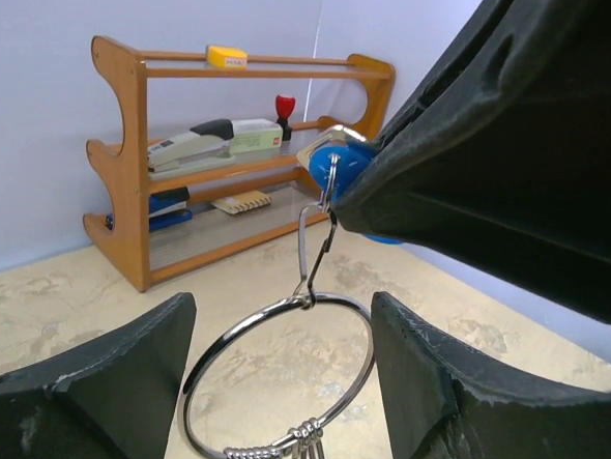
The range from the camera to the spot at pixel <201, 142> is 54.8cm.
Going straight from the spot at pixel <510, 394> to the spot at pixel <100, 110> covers 64.8cm.
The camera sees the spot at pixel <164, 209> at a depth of 69.1cm.
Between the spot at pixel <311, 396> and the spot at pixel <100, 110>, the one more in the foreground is the spot at pixel <311, 396>.
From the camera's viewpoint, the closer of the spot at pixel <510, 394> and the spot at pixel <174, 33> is the spot at pixel <510, 394>.
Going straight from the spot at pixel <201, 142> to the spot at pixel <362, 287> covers 32.3cm.
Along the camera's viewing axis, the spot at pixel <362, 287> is 63.3cm out.
